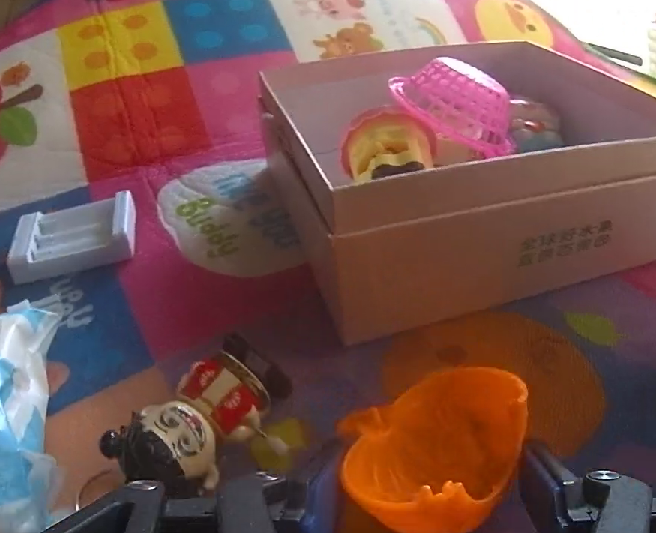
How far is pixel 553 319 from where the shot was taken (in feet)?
0.734

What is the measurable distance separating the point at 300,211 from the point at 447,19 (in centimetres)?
41.8

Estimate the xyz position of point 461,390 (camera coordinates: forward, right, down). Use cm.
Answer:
(13.7, 3.4, 3.2)

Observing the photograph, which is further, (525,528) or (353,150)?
(353,150)

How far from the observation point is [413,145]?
286 millimetres

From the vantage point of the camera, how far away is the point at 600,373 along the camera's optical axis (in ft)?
0.640

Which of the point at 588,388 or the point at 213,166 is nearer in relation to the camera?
the point at 588,388

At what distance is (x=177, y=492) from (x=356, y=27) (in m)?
0.476

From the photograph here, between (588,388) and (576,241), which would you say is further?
(576,241)

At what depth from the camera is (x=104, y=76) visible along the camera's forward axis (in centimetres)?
41.6

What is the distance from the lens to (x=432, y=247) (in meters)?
0.208

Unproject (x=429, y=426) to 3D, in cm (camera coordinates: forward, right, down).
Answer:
(13.5, 2.5, 4.0)

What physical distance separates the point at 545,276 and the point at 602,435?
0.081 metres

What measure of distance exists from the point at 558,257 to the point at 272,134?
0.577 feet

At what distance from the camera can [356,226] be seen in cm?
19.6

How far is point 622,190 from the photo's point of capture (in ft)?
0.701

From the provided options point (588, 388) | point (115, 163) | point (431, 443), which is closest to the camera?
point (431, 443)

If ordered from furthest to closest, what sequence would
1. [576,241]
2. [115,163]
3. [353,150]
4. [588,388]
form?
[115,163]
[353,150]
[576,241]
[588,388]

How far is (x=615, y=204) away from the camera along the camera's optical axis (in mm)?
217

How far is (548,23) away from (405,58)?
0.383 metres

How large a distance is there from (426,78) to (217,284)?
15.7 centimetres

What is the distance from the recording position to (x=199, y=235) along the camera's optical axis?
318 millimetres

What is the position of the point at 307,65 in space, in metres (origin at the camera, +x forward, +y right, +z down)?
(0.356, -0.017, -0.133)
